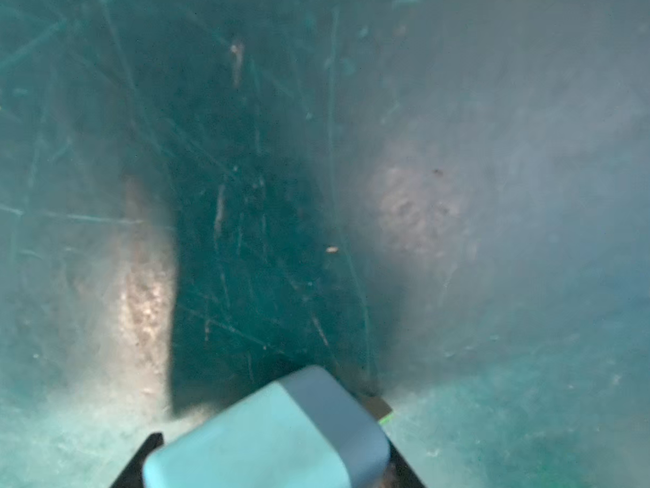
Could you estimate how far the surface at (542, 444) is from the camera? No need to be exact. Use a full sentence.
From the lens, the surface at (542, 444) is about 12 centimetres away.
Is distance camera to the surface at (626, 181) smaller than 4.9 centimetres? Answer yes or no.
No
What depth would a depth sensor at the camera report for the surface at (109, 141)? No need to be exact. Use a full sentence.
Seen from the camera, the surface at (109, 141) lies at a depth of 6 centimetres.
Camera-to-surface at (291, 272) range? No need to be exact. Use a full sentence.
The camera is separated from the surface at (291, 272) by 8 centimetres.
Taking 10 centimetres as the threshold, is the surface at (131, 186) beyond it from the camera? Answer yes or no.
No
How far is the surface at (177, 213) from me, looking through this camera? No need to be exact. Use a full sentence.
The distance from the camera to the surface at (177, 213) is 7 centimetres.
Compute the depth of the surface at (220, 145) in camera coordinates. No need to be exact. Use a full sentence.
The estimated depth of the surface at (220, 145) from the camera is 7 centimetres.
